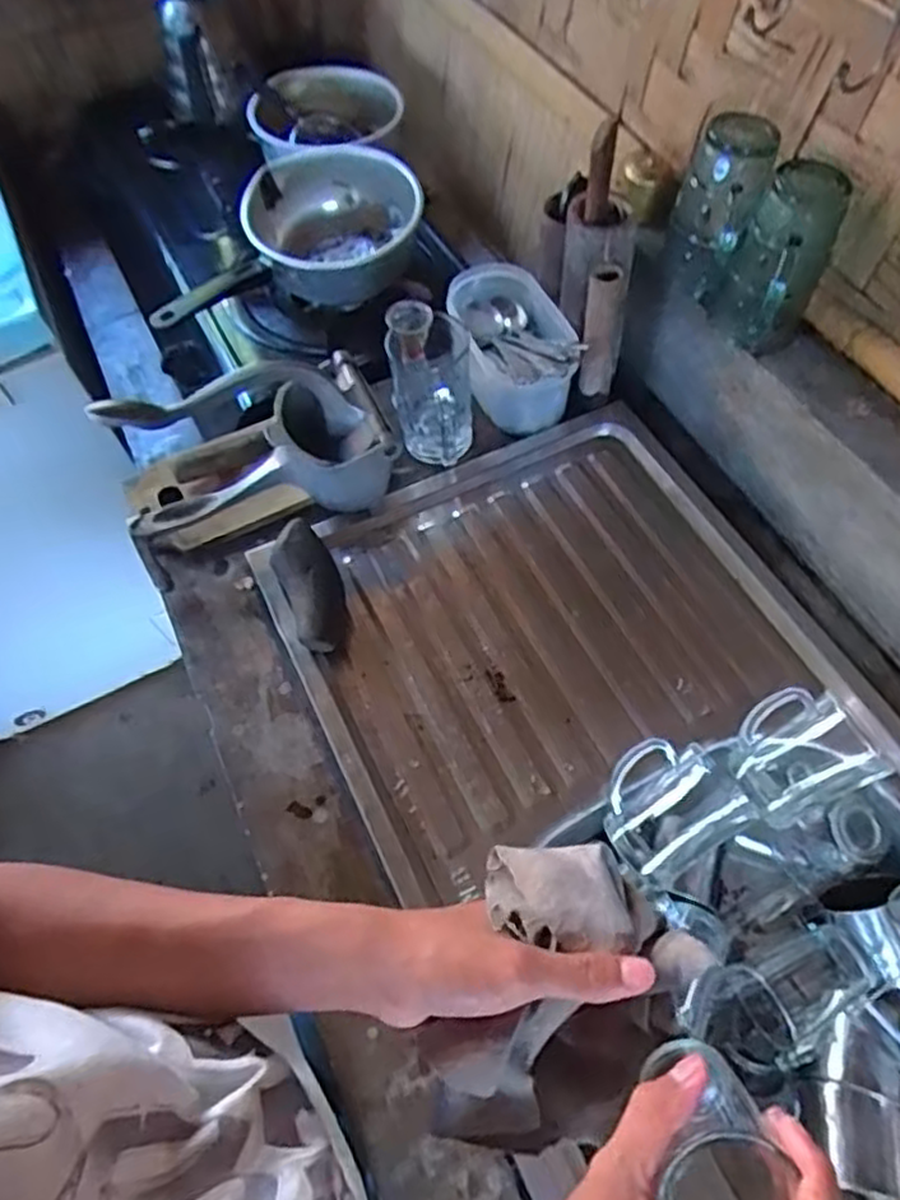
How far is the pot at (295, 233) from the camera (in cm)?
86.5
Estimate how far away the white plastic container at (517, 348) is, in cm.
77.4
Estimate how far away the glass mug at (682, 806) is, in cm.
58.5
